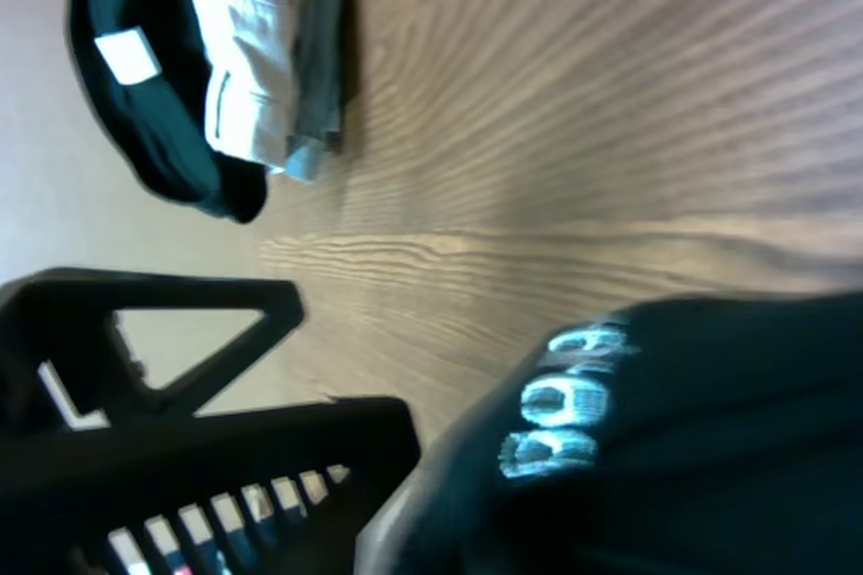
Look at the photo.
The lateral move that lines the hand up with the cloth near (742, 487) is 9.3 centimetres to the right.
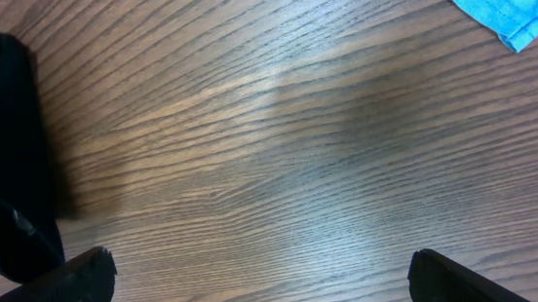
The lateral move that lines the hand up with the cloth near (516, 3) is 12.7 centimetres to the right.
